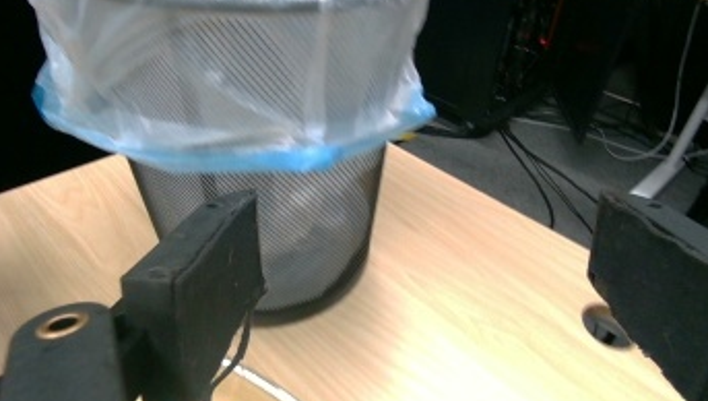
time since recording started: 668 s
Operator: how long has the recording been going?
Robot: 668 seconds
Operator: How far is the point at <706, 100> from me, looking through this camera?
Robot: Roughly 153.5 cm from the viewpoint.
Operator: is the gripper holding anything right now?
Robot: no, the jaws are open and don't seem to be holding anything.
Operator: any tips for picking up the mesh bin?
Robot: grip the rim firmly and keep it upright
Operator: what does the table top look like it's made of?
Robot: it looks like light-coloured wood or a wood-effect laminate.
Operator: How far away from the viewer does the point at <461, 166> sit?
Robot: Somewhere near 172.9 cm.
Operator: Guess how far the bin near <248, 91> is from the lens.
Robot: About 23.7 cm from the camera.
